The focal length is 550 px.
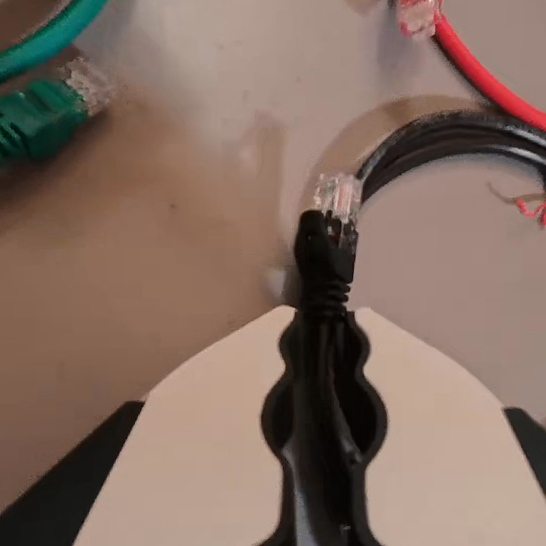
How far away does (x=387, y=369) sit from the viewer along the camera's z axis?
0.102m

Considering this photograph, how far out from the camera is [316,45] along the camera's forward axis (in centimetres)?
18.9

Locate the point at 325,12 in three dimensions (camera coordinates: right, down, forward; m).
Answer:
(0.019, -0.083, 0.193)

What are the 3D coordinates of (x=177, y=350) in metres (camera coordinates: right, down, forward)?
(-0.025, 0.023, 0.153)

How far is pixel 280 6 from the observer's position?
190 millimetres

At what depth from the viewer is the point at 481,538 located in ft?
0.218

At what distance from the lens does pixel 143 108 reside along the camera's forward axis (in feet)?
0.558

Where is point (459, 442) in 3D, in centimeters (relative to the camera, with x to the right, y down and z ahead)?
(3.0, 2.8, 8.4)

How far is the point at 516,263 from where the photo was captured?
186 millimetres

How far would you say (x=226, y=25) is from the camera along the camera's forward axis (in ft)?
0.602

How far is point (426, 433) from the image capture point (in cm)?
8.6

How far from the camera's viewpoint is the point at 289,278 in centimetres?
16.6
